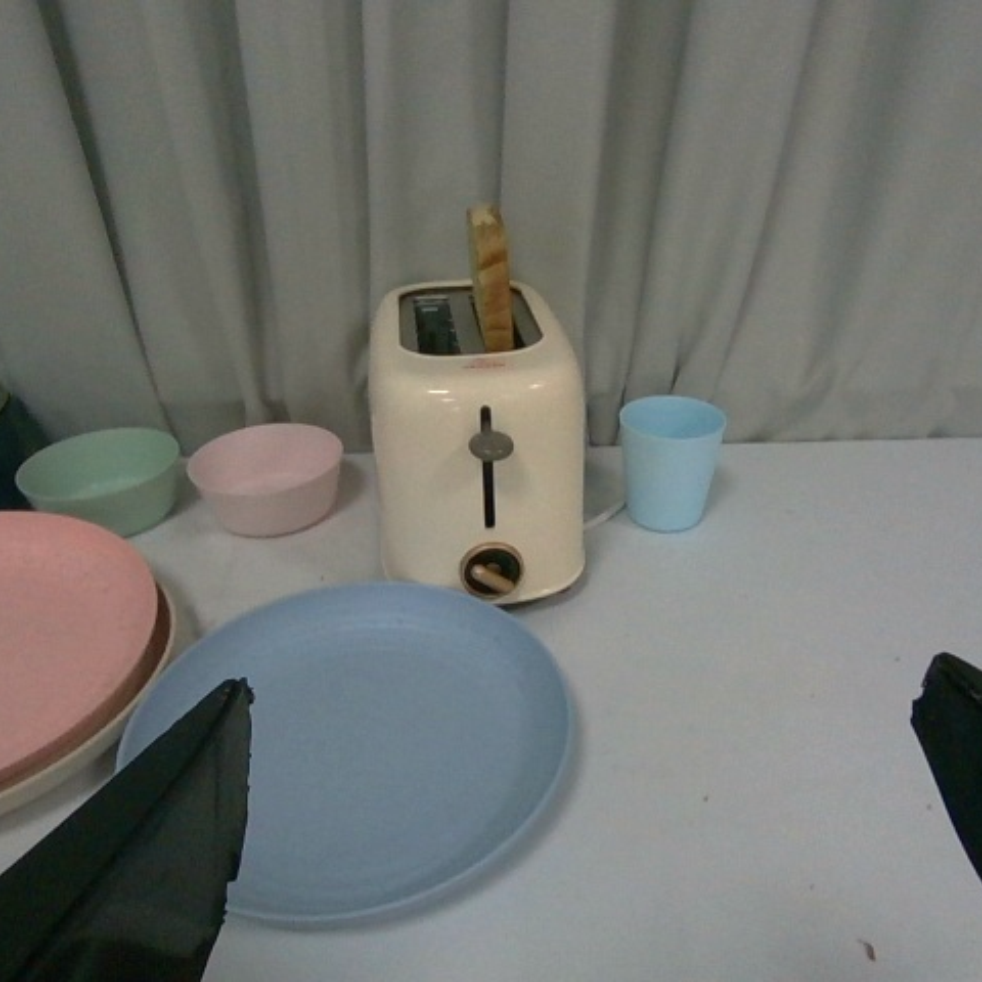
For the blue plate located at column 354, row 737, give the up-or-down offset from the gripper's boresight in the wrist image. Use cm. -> 26.0 cm down
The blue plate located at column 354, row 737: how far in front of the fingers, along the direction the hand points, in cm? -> 24.0 cm
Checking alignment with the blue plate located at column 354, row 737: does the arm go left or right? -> left
